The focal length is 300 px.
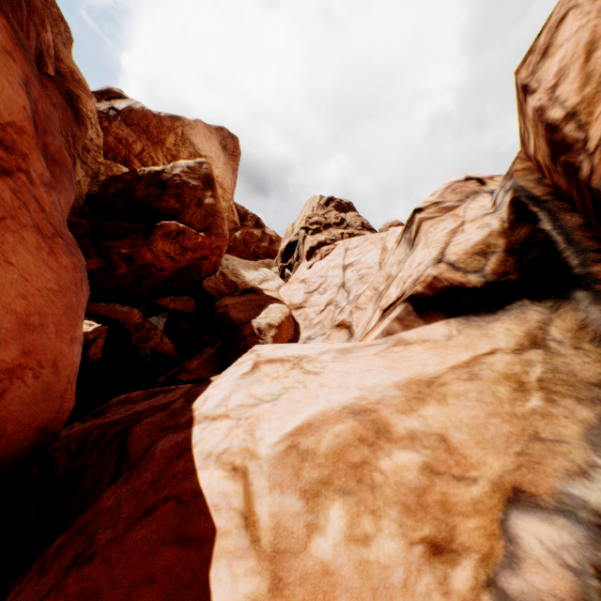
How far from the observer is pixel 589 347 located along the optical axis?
4.75 meters

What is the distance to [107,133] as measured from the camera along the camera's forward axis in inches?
1303

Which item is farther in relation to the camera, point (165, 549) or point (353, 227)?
point (353, 227)

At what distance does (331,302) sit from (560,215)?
17.0 meters

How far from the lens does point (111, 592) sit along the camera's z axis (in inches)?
118

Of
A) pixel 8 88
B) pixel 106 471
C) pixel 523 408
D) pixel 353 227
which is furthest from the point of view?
pixel 353 227

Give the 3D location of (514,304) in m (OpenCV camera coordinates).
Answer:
(4.07, 0.08, 5.72)

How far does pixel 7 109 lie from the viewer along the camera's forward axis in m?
6.54

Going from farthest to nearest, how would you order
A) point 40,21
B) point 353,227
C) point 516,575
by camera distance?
point 353,227
point 40,21
point 516,575

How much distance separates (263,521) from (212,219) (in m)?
23.6

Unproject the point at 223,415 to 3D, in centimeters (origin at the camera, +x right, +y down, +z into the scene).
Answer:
(-120, 180, 471)

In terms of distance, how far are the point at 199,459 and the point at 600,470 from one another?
4.76 meters

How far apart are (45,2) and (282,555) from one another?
4319 centimetres

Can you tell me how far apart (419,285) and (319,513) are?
14.6 feet

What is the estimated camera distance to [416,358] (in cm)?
525

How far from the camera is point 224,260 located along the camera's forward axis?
3192 centimetres

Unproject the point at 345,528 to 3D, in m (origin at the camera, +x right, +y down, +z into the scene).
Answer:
(0.47, 2.40, 3.17)

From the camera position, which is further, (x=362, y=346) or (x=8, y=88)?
(x=8, y=88)

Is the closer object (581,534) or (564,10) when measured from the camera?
(581,534)

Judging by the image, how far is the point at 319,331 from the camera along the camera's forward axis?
21.3 m

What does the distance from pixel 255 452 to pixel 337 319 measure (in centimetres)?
761

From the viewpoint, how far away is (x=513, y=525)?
309 cm

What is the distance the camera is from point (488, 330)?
544 centimetres
